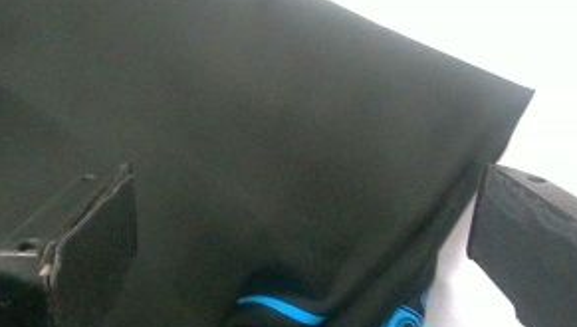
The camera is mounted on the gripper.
What distance separates the point at (300, 94) from the camera, in centimetres? Format: JSON
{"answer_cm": 13}
Along the viewing direction, how far away is the point at (151, 288), in centimetres? Format: JSON
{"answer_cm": 11}
What's the range from the camera to the point at (518, 0), in centimetres? Format: JSON
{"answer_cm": 17}
